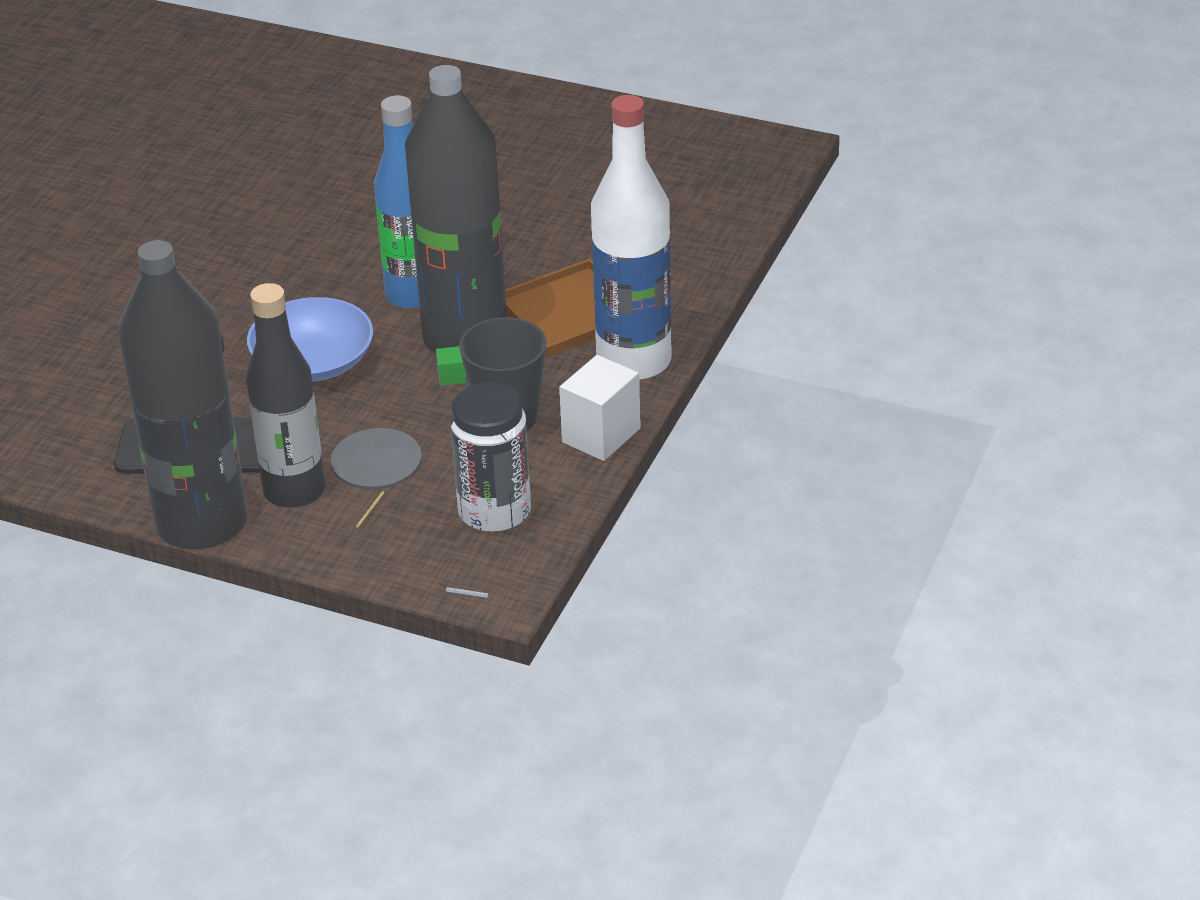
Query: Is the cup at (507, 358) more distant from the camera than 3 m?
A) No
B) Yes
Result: A
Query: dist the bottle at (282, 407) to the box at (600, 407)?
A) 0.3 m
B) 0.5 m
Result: A
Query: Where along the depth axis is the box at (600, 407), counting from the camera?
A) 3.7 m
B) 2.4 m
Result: B
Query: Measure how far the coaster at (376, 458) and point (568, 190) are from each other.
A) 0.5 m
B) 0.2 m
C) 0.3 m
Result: A
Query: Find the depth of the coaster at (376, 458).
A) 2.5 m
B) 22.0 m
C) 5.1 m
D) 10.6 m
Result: A
